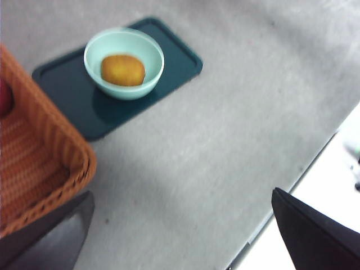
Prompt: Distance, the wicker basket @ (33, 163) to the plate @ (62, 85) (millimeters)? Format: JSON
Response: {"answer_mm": 139}

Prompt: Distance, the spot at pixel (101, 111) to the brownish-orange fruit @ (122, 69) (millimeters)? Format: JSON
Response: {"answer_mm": 74}

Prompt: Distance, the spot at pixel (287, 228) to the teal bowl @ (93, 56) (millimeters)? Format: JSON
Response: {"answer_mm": 396}

